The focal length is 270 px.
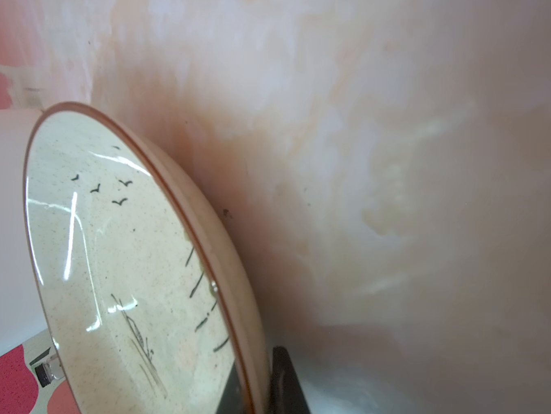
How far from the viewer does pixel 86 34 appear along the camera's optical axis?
12.7 cm

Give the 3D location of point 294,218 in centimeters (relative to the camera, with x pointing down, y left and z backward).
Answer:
(0.3, -0.5, -7.6)

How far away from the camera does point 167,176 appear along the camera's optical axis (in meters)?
0.073

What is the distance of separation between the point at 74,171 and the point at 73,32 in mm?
70

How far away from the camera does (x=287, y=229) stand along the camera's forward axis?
0.079 meters

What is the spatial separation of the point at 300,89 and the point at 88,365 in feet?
0.616

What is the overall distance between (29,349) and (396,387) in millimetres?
869

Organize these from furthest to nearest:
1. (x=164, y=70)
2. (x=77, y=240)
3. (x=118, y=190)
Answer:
(x=77, y=240)
(x=118, y=190)
(x=164, y=70)

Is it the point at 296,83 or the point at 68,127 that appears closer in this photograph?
the point at 296,83

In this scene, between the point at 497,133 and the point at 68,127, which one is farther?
the point at 68,127

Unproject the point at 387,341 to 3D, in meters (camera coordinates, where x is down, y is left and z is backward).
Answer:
(0.031, -0.027, -0.068)

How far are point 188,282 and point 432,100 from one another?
0.355 ft

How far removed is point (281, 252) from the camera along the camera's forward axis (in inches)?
3.29

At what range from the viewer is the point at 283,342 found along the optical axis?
0.316ft

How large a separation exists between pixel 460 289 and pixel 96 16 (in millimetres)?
160

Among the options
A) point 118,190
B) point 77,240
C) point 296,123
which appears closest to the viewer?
point 296,123

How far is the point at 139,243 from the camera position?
0.432 feet

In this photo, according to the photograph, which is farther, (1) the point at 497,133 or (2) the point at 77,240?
(2) the point at 77,240

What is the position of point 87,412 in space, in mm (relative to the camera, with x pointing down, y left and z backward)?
(109, 108, -148)

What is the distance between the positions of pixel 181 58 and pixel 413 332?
0.097 m

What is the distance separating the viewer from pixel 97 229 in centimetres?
14.4

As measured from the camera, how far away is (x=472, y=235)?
0.051 m

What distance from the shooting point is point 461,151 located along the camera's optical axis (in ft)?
0.159
